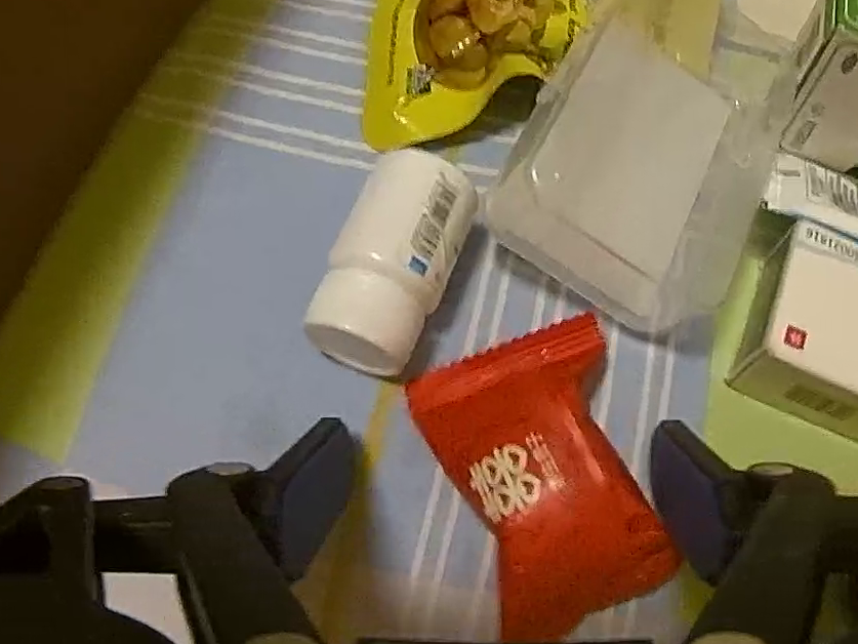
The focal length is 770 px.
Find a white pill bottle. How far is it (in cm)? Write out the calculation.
Pixel: (396, 262)
Opposite edges: (339, 234), (446, 288)
Size in pixels = √((446 − 339)² + (288 − 234)²) = 120 px
Actual size ≈ 2.6 cm
Depth = focal length × actual size / size in pixels = 770 × 2.6 / 120 = 16.7 cm
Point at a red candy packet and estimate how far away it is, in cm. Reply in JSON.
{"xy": [542, 487], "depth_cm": 14.6}
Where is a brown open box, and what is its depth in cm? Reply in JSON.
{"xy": [14, 10], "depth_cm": 13.6}
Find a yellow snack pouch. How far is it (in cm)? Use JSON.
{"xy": [471, 26], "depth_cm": 20.7}
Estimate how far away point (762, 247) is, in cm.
20.2
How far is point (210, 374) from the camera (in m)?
0.169
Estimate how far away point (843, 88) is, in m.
0.187
